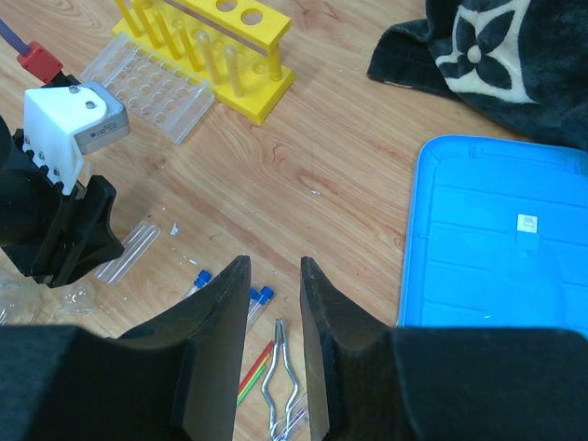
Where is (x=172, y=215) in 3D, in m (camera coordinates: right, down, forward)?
(-0.134, -0.005, 0.398)

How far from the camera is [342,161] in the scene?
41.3 centimetres

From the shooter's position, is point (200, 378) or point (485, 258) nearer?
point (200, 378)

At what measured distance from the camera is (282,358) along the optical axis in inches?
13.97

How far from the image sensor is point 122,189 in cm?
40.8

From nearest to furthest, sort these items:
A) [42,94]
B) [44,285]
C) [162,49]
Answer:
[42,94] → [44,285] → [162,49]

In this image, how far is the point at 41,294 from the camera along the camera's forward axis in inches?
14.81

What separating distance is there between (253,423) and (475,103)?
405 millimetres

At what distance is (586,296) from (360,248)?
0.226m

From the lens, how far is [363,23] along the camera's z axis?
0.466 metres

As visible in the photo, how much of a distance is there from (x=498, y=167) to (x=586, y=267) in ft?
0.432

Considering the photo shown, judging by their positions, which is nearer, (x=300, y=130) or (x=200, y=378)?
(x=200, y=378)

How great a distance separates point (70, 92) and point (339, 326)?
25.1 centimetres

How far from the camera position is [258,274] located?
0.379 m

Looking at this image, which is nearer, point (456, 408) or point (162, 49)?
point (456, 408)

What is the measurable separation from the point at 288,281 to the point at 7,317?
290 millimetres

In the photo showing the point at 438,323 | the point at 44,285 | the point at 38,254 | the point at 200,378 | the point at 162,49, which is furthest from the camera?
the point at 162,49

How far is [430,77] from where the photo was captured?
42.3cm

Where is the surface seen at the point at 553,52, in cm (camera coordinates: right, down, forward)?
(22.1, -14.3, 30.8)

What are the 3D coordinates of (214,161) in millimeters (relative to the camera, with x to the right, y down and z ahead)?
(-91, -68, 416)

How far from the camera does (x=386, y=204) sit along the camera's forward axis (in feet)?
1.305

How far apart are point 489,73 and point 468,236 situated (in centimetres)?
16.9

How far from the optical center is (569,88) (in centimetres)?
31.6
